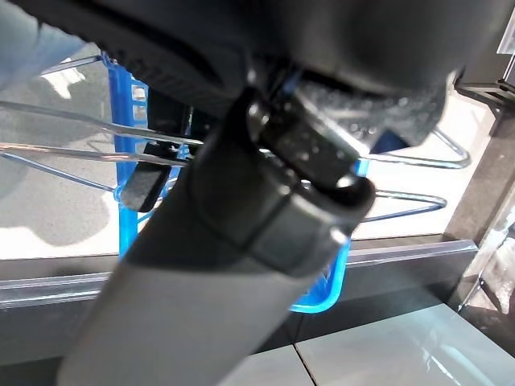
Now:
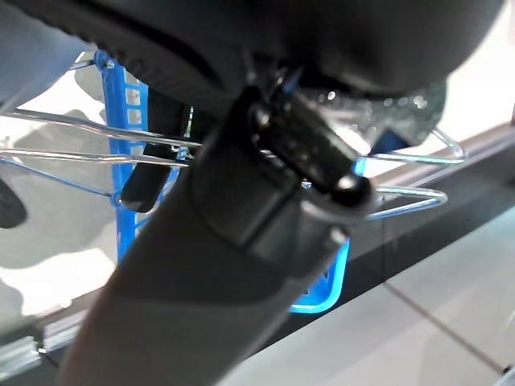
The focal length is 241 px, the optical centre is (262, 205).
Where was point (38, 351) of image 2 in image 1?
out of view
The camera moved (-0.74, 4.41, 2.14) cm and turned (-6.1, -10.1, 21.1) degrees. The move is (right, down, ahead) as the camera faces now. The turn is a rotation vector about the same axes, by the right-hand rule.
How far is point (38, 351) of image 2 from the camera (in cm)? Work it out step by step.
In image 1: out of view, so can't triangulate
Estimated depth ~ 44.6 cm
